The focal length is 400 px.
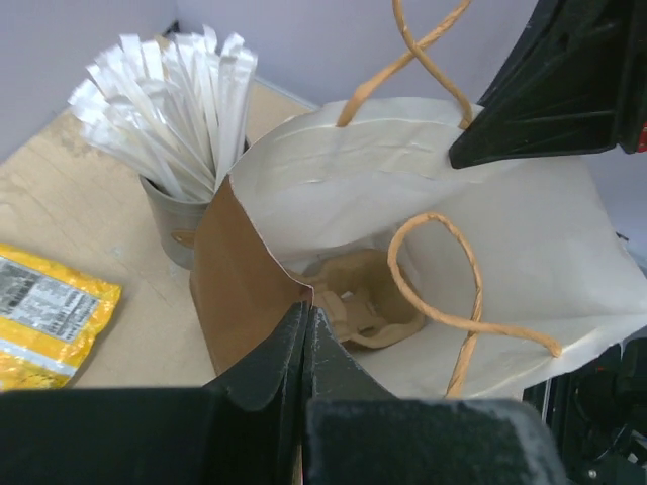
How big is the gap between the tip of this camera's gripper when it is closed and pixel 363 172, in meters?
0.120

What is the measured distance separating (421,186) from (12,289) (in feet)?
1.327

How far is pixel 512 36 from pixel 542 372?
42.3 centimetres

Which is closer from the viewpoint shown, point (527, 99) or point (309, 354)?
point (309, 354)

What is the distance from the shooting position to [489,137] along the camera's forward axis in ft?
0.703

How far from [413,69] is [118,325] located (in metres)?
0.502

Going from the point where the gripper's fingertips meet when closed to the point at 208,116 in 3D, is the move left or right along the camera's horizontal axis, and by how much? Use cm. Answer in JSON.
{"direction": "left", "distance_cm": 9.7}

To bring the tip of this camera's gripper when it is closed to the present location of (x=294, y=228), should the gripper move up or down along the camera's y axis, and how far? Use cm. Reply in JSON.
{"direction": "up", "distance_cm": 3.5}

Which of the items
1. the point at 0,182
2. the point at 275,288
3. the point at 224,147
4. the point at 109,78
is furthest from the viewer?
the point at 0,182

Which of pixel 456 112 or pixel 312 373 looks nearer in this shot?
pixel 312 373

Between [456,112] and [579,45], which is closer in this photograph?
[579,45]

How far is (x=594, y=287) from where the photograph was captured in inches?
8.93

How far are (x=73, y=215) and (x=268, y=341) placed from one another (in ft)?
1.530

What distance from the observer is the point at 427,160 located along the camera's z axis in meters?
0.238

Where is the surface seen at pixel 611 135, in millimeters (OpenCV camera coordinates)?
(139, -54, 193)

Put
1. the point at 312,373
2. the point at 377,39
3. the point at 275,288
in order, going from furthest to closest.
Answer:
the point at 377,39 → the point at 275,288 → the point at 312,373

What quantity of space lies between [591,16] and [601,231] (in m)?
0.119

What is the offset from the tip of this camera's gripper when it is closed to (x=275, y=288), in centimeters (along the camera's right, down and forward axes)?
(-1.4, -0.7, 1.5)

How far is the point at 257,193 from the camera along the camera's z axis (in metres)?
0.221

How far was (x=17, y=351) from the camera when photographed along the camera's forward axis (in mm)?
370

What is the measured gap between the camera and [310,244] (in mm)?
275

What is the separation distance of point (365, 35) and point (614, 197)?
443mm

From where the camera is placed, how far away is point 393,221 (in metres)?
0.278

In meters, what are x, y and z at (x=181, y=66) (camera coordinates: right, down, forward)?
(-0.115, -0.139, 0.302)

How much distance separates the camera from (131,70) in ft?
0.944

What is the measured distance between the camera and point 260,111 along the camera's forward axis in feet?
1.962

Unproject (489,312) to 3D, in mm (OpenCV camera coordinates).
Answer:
(115, 48, 282)
